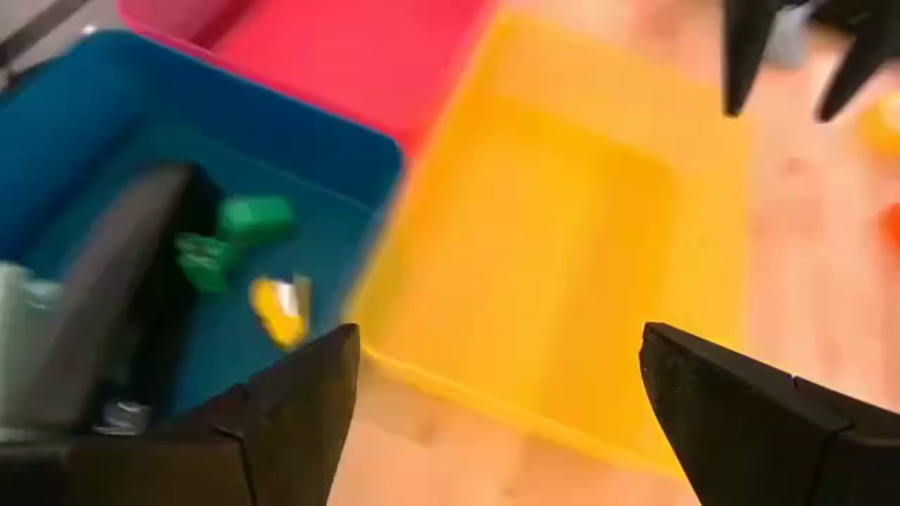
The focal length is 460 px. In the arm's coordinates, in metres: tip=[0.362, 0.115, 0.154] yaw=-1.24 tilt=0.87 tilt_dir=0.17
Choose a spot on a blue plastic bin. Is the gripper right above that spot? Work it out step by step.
Blue plastic bin: pixel (130, 106)
Spot straight below the gripper: (420, 432)
Error right in the image ≈ -0.187 m
Error up in the image ≈ 0.176 m
Image right, in the arm's axes = (cos(yaw), sin(yaw)) = (cos(-1.24), sin(-1.24)) = (0.325, -0.946)
Image up, in the arm's axes = (-sin(yaw), cos(yaw)) = (0.946, 0.325)
Move = error right * image right + error up * image up = -0.187 * (0.325, -0.946) + 0.176 * (0.946, 0.325) = (0.106, 0.234) m
Target = tip + move = (0.362, 0.115) + (0.106, 0.234) = (0.468, 0.349) m
Length of the move = sqrt(0.106^2 + 0.234^2) = 0.257 m
Lined up (within 0.02 m)? 0.257 >= 0.02, so no
